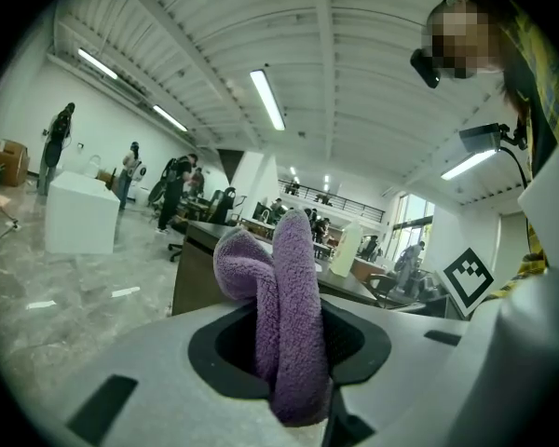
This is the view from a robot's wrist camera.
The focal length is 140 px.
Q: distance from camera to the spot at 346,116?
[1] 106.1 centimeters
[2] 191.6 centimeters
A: 2
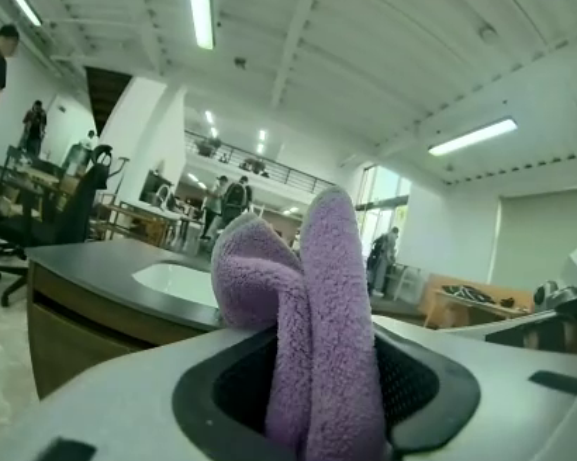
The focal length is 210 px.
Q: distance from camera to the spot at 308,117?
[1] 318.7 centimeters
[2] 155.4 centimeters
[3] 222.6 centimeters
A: 1
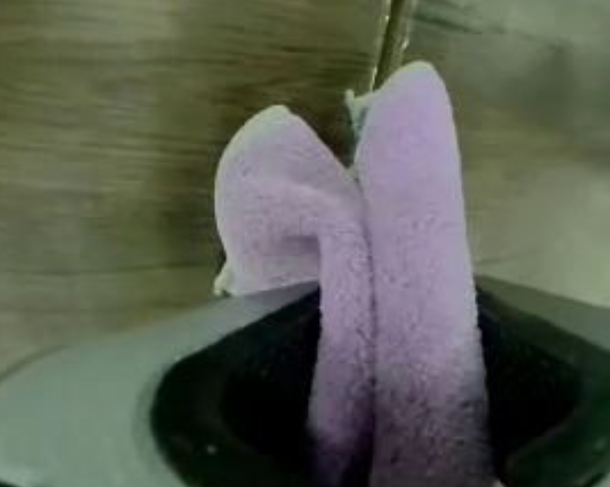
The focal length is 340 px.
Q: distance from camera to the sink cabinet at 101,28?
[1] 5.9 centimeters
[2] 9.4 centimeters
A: 2
